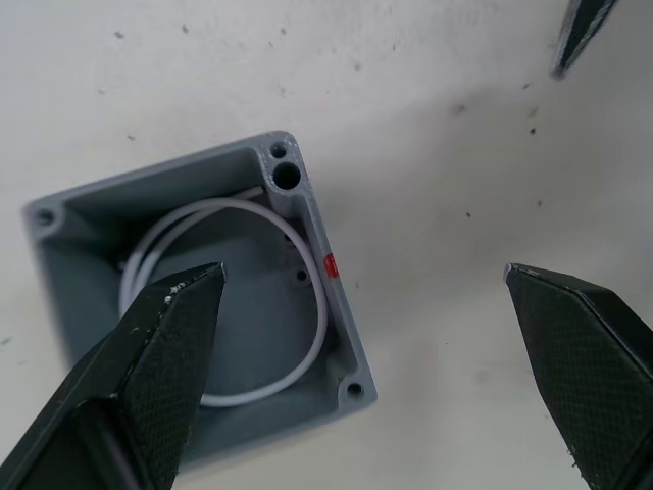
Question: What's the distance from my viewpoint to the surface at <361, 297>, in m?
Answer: 0.140 m.

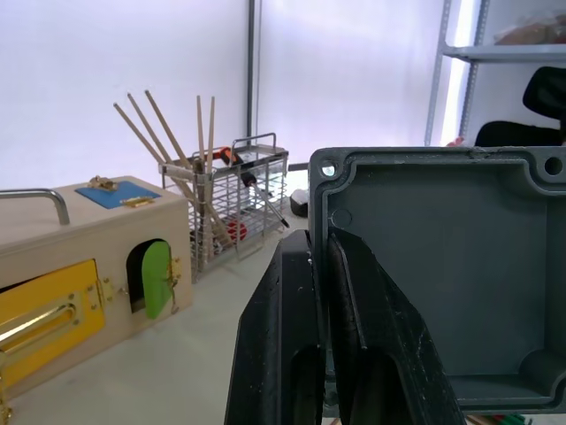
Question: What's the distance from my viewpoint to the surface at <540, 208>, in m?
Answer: 0.105 m.

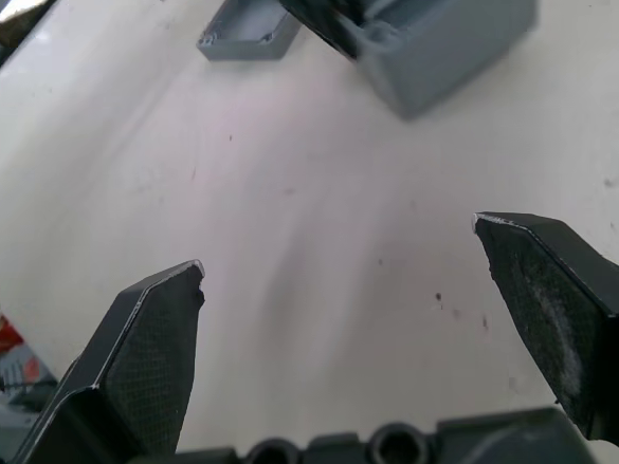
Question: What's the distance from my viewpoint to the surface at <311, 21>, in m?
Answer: 0.181 m.

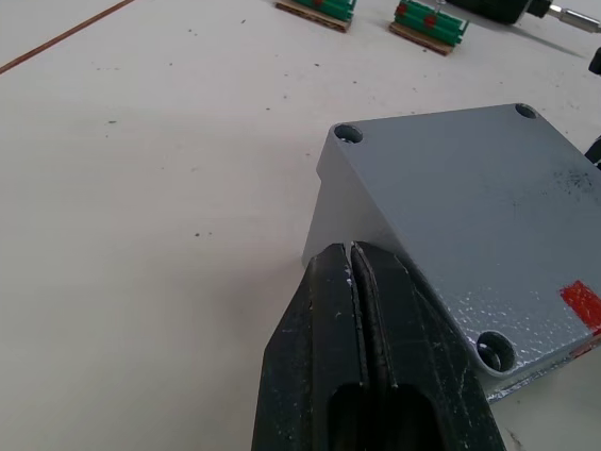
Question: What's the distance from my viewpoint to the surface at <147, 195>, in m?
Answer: 0.152 m.

